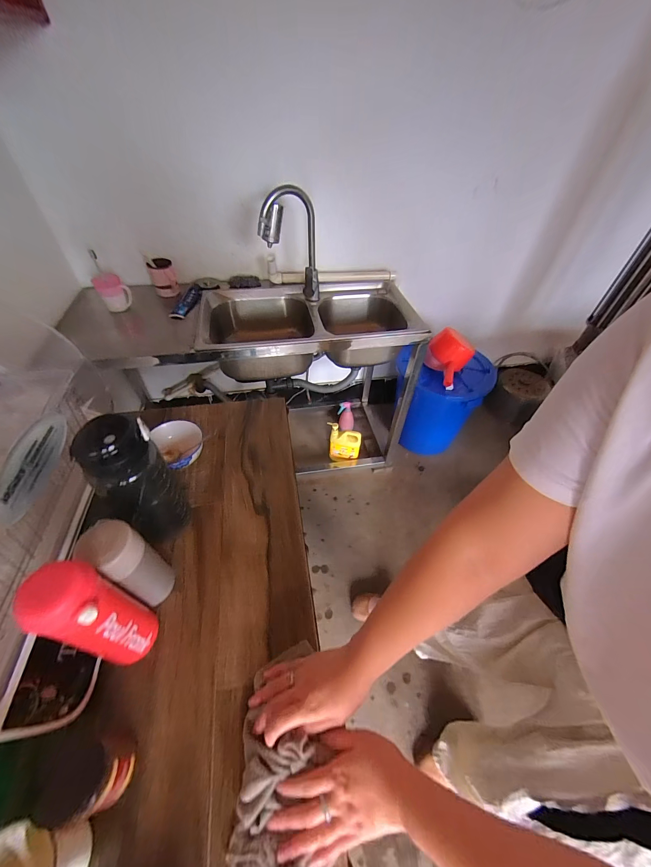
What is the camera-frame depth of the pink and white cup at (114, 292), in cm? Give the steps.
Edge pixels: (100, 272), (125, 311)
Actual span parallel to the image plane ≈ 15.6 cm
Apparent span = √((125 - 100)² + (311 - 272)²) = 46 px
Focal length ≈ 310 px
Depth = focal length × actual span / apparent span = 310 × 15.6 / 46 = 105.1 cm
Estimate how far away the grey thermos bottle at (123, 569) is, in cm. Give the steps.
Edge pixels: (82, 534), (172, 590)
Actual span parallel to the image plane ≈ 15.4 cm
Apparent span = √((172 - 82)² + (590 - 534)²) = 106 px
Depth = focal length × actual span / apparent span = 310 × 15.4 / 106 = 45.0 cm
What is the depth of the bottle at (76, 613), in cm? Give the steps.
Edge pixels: (18, 587), (158, 635)
Actual span parallel to the image plane ≈ 18.0 cm
Apparent span = √((158 - 18)² + (635 - 587)²) = 148 px
Depth = focal length × actual span / apparent span = 310 × 18.0 / 148 = 37.7 cm
